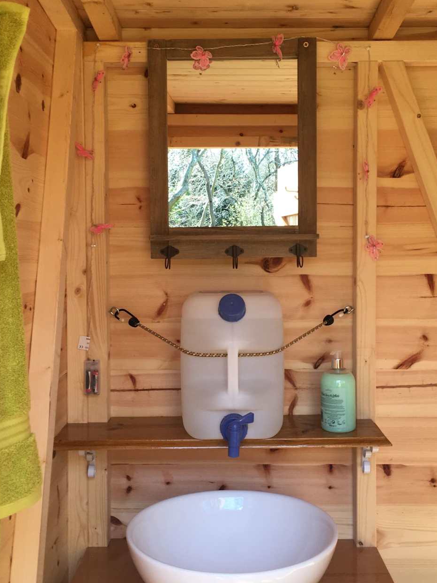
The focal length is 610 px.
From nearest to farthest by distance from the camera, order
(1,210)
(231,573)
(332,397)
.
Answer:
(1,210), (231,573), (332,397)

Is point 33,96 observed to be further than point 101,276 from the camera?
No

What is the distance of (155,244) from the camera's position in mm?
1474

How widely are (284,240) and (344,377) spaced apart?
0.35 metres

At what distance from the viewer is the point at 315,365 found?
1.53 meters

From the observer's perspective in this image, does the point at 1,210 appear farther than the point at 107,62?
No

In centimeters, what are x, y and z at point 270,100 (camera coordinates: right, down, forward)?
(13, -46, 146)

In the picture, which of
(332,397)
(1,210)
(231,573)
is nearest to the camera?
(1,210)

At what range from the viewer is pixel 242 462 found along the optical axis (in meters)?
1.53

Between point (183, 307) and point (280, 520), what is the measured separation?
0.52 metres

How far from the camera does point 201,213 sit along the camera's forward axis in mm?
1466

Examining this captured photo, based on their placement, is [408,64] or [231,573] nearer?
[231,573]

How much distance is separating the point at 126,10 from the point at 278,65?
0.38 meters

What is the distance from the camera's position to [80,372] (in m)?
1.50

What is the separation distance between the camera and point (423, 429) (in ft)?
5.03

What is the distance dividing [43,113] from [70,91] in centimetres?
9

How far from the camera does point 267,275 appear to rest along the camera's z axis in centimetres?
153

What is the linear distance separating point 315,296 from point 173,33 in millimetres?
738

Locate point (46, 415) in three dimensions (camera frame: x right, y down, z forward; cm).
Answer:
(-33, 23, 116)

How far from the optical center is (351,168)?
1.52 meters

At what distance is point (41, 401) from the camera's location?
1160 millimetres

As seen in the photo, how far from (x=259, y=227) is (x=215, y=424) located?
47cm

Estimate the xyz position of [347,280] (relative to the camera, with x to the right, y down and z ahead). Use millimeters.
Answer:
(324, -26, 1526)
